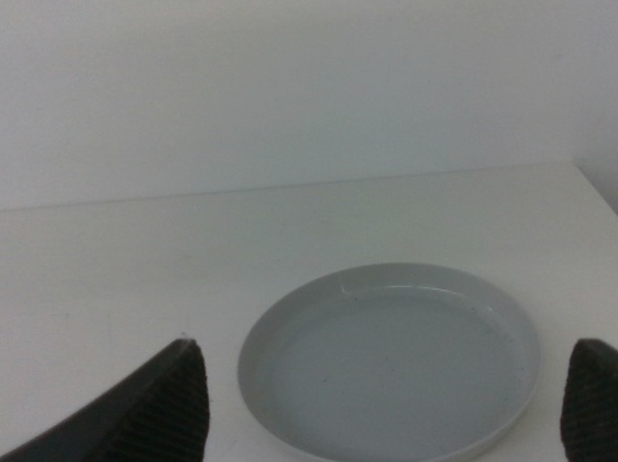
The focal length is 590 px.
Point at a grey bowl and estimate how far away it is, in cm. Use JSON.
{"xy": [390, 359], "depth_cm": 37.8}
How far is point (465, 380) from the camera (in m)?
0.36
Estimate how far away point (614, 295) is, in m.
0.42
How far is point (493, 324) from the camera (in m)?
0.40
